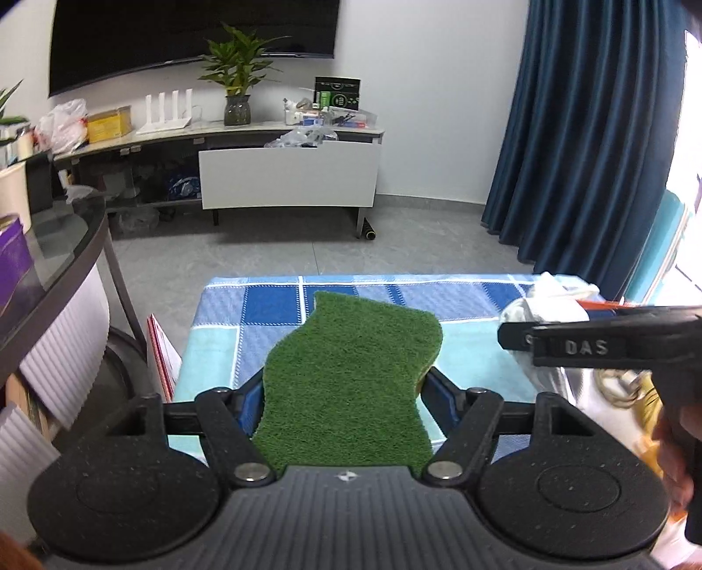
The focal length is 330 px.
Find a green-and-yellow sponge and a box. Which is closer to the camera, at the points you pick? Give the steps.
Green-and-yellow sponge: at (342, 379), depth: about 12.2 cm
Box: at (332, 91), depth: about 117.4 cm
Depths: 12.2 < 117.4
Closer to the camera: green-and-yellow sponge
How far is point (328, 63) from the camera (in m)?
1.141
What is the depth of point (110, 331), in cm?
71.5
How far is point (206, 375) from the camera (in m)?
0.257
